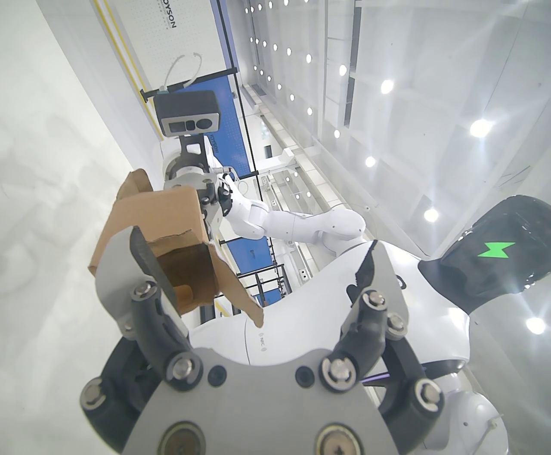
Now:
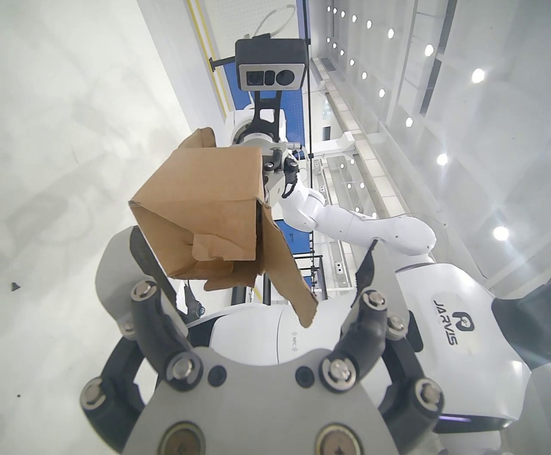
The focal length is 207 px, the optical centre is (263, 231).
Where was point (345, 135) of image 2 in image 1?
[285, 151]
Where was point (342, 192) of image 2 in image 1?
[292, 203]
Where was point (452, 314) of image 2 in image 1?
hidden
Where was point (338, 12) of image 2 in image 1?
[260, 42]
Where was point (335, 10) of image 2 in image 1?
[257, 41]
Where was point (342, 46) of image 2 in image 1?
[268, 73]
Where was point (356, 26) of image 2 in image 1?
[278, 53]
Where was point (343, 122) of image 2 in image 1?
[281, 140]
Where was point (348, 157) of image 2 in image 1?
[291, 171]
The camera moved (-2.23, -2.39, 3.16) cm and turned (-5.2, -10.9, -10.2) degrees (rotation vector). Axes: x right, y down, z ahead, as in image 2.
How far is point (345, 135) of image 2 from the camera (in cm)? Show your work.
Same point in image 1: (285, 151)
Lens distortion: small
Corrected for the turn = (285, 151) rotated by (5.2, 10.9, 10.2) degrees = (345, 134)
Disparity in y = 134 - 135 = -1 px, too small to triangulate
Depth by eye ≈ 579.7 cm
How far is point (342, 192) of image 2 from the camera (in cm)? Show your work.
Same point in image 1: (292, 203)
Lens distortion: small
Corrected for the turn = (292, 203) rotated by (5.2, 10.9, 10.2) degrees = (341, 191)
Disparity in x = 341 - 342 = -1 px, too small to triangulate
Depth by eye ≈ 600.0 cm
